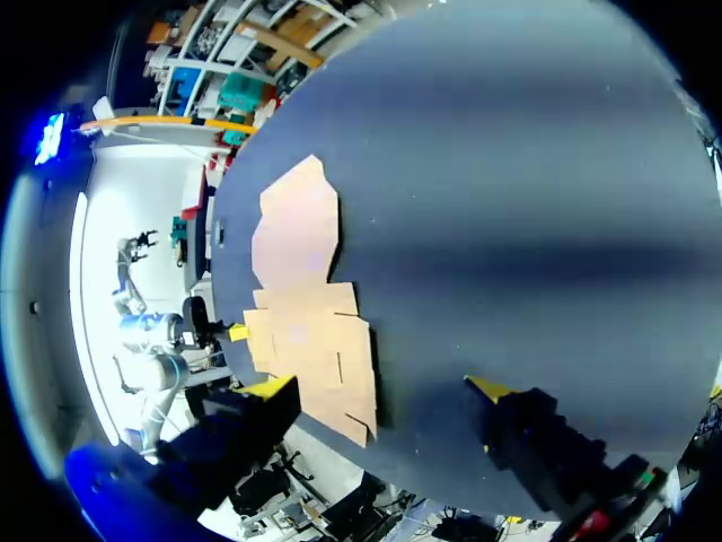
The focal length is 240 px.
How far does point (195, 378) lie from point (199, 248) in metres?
1.128

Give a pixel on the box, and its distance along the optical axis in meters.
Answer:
[305,316], 0.328 meters

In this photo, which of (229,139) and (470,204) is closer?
(470,204)

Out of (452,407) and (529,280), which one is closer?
(529,280)

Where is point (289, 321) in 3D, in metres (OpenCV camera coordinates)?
(-0.141, 0.050, 0.359)

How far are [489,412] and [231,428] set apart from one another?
8.9 cm

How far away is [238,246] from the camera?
505 mm

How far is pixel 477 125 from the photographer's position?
15.6 cm

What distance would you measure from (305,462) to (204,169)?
3.084 metres

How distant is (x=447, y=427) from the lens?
0.660ft

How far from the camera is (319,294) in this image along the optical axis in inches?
11.83

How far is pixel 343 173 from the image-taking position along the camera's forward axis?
259 millimetres

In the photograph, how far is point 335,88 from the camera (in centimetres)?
26.0

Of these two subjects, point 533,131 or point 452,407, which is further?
point 452,407

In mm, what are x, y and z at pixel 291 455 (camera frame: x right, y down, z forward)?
(-1130, 2177, 2399)

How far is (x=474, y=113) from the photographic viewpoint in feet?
0.508

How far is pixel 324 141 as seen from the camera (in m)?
0.278

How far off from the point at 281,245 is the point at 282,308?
104 millimetres
